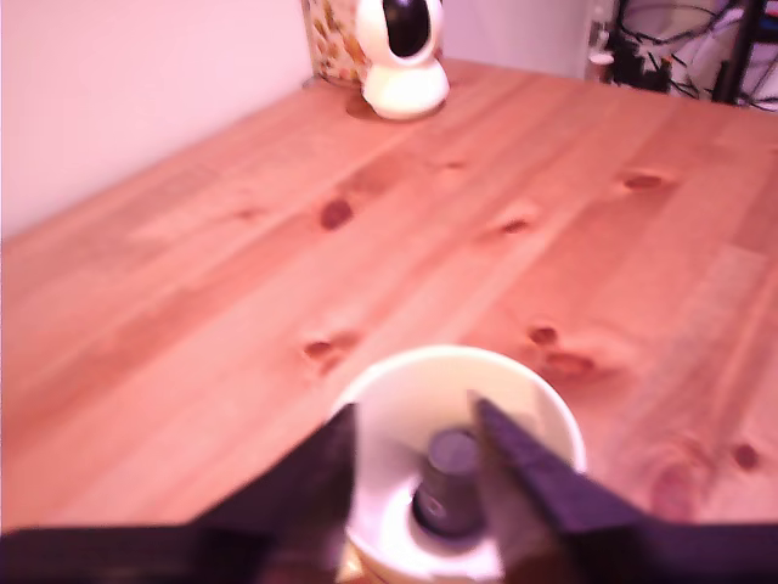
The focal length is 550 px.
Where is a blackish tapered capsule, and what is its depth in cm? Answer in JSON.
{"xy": [451, 481], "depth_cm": 20.0}
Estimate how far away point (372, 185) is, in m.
0.454
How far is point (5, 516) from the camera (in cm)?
26.4
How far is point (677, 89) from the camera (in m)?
1.238
